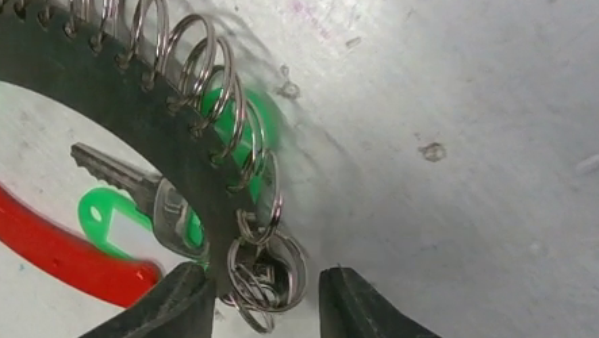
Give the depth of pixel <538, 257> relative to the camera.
Maybe 0.136 m.
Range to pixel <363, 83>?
Roughly 0.135 m.
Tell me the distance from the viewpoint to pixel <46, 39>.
Depth: 0.148 m.
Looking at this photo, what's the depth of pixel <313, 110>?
0.142 m, roughly.
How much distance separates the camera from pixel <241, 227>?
Looks like 0.150 m.
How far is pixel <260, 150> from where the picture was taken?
I'd say 0.147 m.
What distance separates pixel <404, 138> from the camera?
Depth: 0.137 m.
